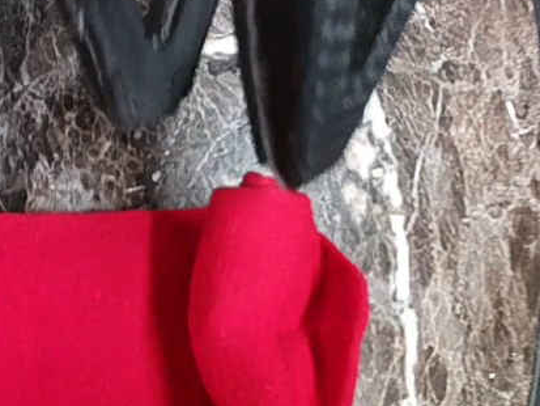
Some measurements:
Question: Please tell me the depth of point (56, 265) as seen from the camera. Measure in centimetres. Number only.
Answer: 8.3

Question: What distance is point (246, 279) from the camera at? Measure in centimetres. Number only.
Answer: 7.8

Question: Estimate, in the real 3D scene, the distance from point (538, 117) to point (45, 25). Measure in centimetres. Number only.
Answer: 18.6

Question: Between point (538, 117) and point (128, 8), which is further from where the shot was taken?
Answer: point (538, 117)

